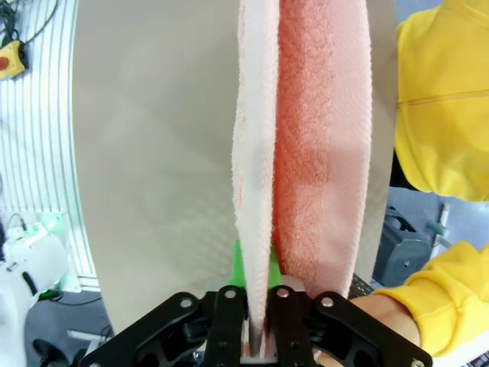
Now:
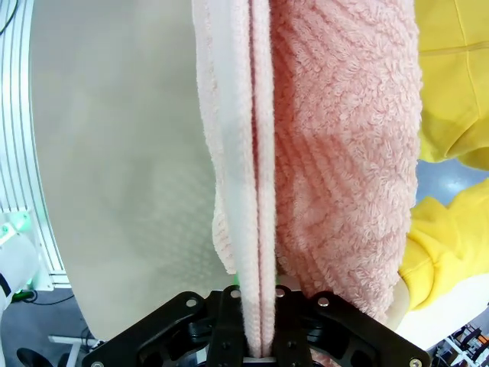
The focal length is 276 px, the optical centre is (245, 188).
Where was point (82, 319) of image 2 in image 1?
[104, 317]
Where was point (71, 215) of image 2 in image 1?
[107, 224]
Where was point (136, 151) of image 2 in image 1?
[179, 165]
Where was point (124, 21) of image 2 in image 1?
[171, 30]
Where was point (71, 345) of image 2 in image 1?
[89, 342]
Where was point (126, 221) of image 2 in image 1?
[164, 234]
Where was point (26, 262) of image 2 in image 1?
[55, 263]
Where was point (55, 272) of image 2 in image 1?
[84, 275]
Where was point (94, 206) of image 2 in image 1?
[132, 217]
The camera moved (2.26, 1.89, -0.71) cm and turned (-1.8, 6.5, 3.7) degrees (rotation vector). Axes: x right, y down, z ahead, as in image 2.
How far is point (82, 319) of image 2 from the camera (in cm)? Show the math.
Same point in image 1: (104, 317)
Lens distortion: too large to triangulate
Depth ≈ 155.4 cm
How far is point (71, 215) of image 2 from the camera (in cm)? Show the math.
Same point in image 1: (107, 224)
Lens distortion: too large to triangulate
Depth ≈ 44.7 cm
